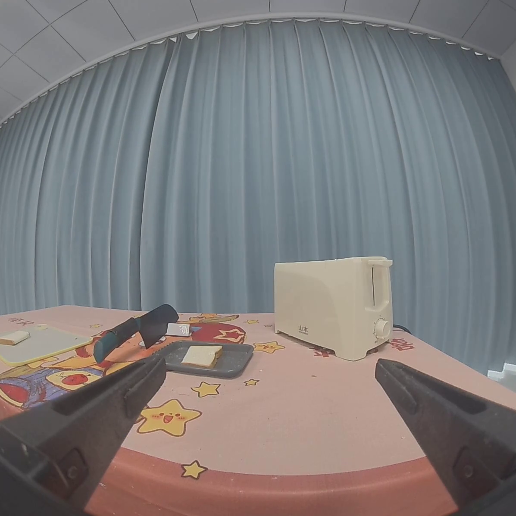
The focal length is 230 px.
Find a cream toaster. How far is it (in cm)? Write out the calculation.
Position in the image: (337, 305)
Edge pixels: (332, 259), (333, 350)
Size in pixels = √((333 − 332)² + (350 − 259)²) = 91 px
Physical size ≈ 14.9 cm
Distance = focal length × physical size / size in pixels = 230 × 14.9 / 91 = 37.7 cm
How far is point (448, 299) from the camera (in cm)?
112.4
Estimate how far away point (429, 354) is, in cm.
29.7
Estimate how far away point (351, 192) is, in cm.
120.2
